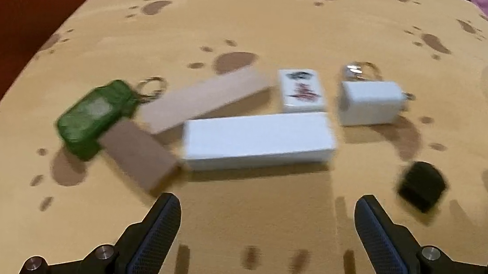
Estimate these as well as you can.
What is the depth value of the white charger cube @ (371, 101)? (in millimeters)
169

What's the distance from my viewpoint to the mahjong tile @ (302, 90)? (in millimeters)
183

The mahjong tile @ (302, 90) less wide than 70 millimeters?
yes

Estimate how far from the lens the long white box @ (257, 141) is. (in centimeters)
16.0

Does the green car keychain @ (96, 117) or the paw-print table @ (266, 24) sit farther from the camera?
paw-print table

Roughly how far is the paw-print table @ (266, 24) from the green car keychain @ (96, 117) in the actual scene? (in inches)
7.6

